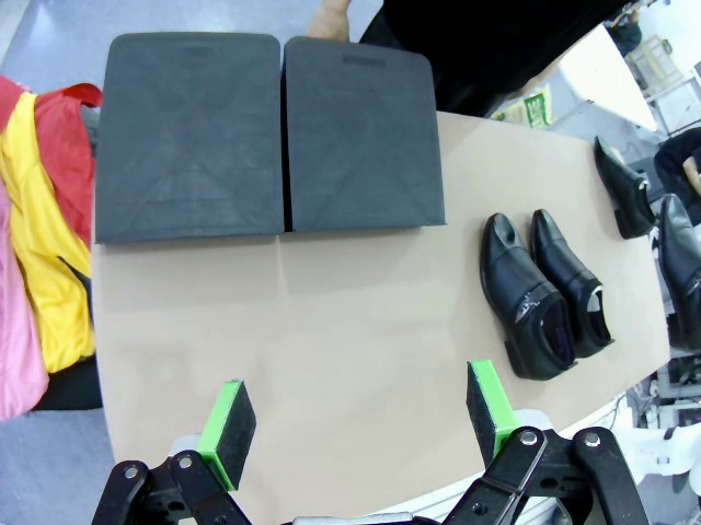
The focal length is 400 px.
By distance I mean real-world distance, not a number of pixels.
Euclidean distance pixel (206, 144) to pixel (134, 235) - 13 centimetres.
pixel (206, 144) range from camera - 40 centimetres.
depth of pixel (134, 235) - 38 centimetres.
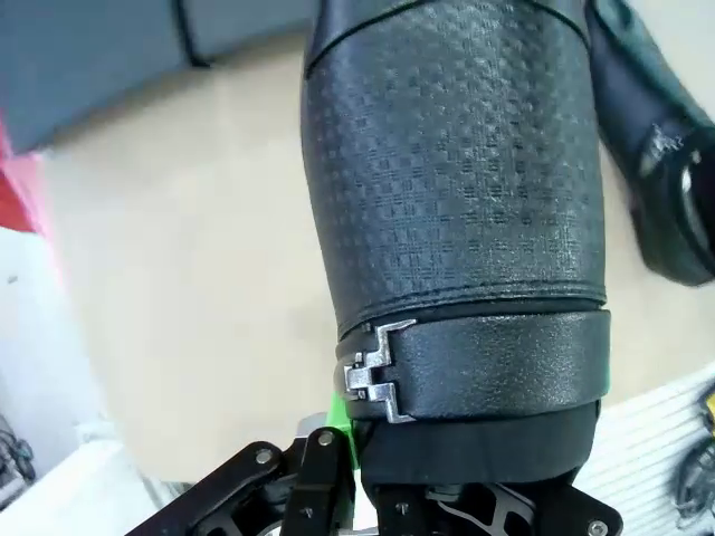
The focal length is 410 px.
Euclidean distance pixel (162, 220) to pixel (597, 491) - 70 centimetres.
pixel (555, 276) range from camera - 7 centimetres.
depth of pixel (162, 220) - 34 centimetres.
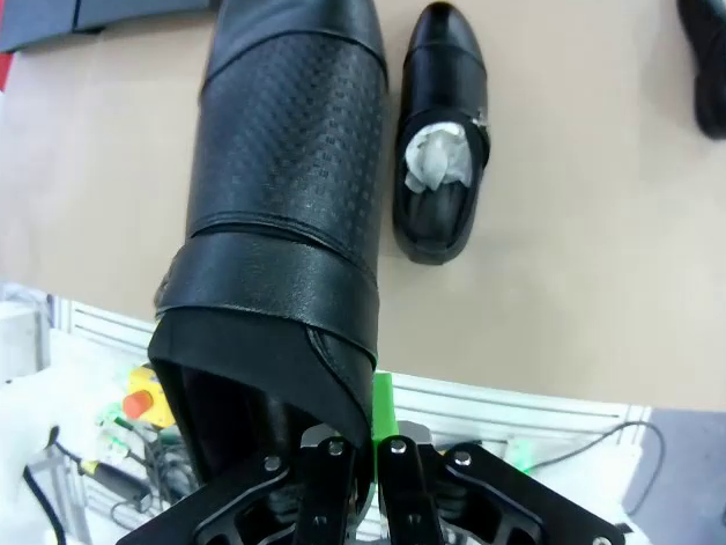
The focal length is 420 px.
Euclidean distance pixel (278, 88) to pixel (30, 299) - 210 centimetres.
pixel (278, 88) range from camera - 12 centimetres.
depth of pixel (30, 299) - 153 centimetres.
